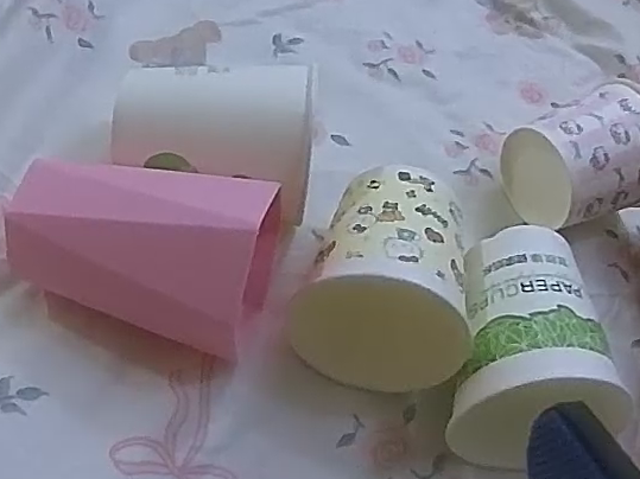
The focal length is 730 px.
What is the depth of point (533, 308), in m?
0.253
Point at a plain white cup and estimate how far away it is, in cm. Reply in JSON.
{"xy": [214, 135], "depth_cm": 28.9}
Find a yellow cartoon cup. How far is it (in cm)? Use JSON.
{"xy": [386, 283], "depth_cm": 24.4}
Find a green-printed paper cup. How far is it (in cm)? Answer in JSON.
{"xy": [534, 349], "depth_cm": 23.8}
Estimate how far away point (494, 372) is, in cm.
24.2
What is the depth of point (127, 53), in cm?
38.6
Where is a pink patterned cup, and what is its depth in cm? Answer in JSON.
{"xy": [588, 153], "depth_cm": 31.0}
